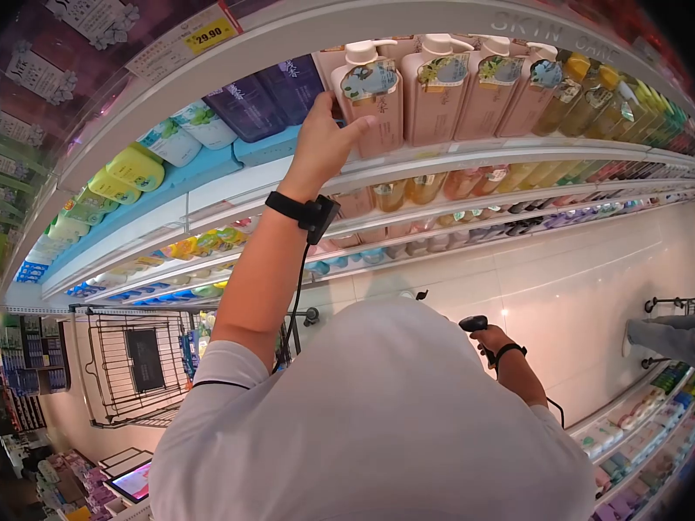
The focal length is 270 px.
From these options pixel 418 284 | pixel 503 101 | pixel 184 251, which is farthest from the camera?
pixel 418 284

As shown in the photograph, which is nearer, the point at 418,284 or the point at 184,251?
the point at 184,251

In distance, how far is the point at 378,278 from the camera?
4.654 ft

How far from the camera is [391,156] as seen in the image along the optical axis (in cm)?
39.8

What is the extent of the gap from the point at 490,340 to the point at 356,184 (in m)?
0.449

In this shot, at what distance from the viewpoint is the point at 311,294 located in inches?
54.57

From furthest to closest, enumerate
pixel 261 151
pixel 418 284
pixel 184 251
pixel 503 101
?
pixel 418 284
pixel 184 251
pixel 261 151
pixel 503 101

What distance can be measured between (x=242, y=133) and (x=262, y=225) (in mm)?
197

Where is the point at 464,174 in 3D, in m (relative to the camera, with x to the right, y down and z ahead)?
(0.271, -0.200, 0.553)

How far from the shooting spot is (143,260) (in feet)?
2.354

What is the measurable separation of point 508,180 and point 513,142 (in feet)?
0.827

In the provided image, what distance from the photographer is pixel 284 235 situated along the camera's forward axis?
0.301m

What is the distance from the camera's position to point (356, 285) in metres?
1.400

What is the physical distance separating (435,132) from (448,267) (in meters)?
1.087

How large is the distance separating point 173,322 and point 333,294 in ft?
2.716

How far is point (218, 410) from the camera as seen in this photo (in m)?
0.197

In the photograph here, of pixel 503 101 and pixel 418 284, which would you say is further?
pixel 418 284

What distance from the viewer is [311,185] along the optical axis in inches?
12.00

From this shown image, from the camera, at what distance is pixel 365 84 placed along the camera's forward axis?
0.835ft

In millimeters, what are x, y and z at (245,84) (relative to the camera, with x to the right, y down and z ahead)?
(-131, -236, 278)

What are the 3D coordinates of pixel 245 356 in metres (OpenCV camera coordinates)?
(-0.112, 0.106, 0.266)

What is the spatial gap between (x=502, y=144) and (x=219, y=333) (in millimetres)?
529
